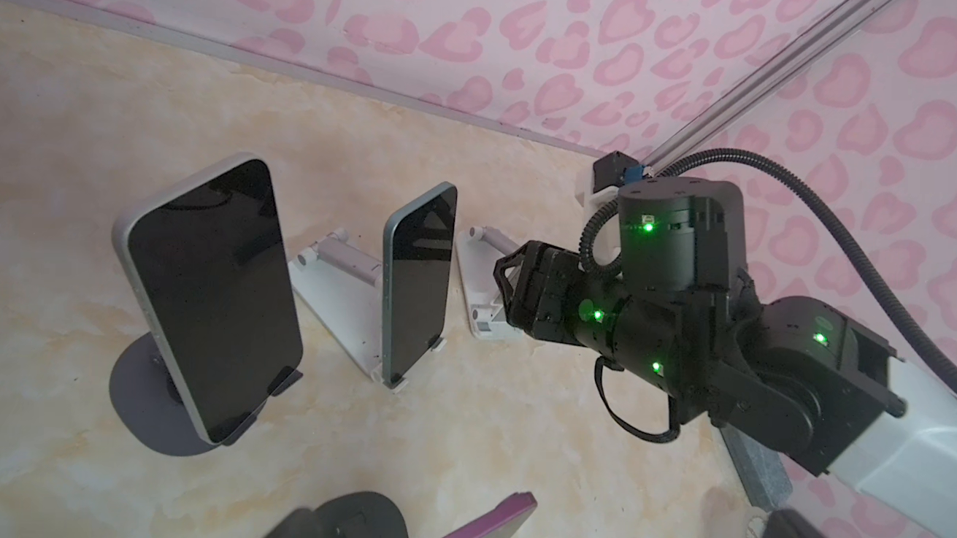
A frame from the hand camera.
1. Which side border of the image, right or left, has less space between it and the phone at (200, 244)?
Left.
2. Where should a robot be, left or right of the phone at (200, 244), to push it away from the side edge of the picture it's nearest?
Left.
